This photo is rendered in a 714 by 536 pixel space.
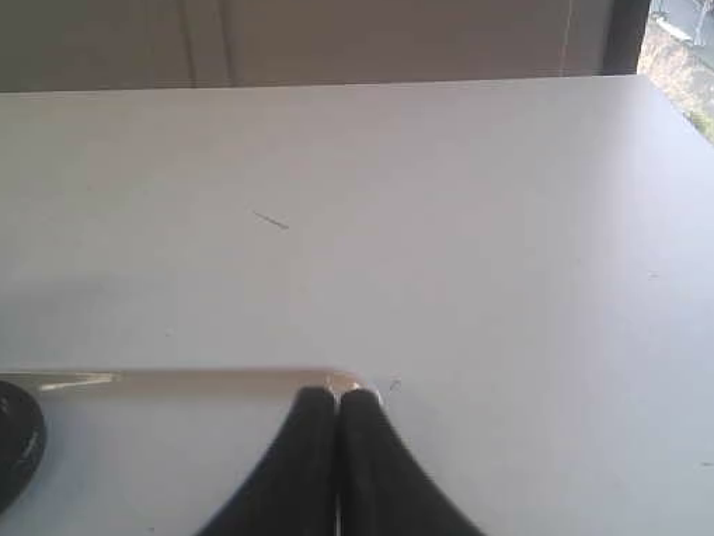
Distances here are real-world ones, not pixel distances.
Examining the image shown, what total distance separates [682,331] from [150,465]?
29.9 centimetres

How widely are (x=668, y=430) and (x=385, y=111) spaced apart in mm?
437

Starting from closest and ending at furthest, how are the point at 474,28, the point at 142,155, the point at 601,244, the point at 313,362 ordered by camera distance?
the point at 313,362
the point at 601,244
the point at 142,155
the point at 474,28

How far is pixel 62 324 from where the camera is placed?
0.425 metres

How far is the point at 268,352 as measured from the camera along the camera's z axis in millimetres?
398

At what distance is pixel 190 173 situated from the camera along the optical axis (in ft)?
1.944

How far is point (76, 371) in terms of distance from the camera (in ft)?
1.267

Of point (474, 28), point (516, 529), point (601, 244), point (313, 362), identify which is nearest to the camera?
point (516, 529)

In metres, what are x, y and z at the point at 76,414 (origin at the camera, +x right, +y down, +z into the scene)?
(-0.147, 0.077, 0.362)

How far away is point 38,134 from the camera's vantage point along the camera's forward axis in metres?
0.674

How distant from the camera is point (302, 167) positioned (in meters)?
0.595

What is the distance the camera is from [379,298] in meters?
0.439

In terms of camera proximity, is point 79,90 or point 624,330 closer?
point 624,330

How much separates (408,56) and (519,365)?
508 mm

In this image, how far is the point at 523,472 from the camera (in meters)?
0.326

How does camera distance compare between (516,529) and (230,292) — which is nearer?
(516,529)

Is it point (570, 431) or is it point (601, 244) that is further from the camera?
point (601, 244)

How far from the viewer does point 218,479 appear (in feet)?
1.073

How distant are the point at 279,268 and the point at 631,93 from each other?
440 millimetres

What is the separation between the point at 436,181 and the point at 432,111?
150 millimetres

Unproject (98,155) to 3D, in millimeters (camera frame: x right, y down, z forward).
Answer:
(-238, -104, 629)

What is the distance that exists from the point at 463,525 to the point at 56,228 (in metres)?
0.511

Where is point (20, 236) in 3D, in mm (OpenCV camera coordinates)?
(-253, -24, 513)
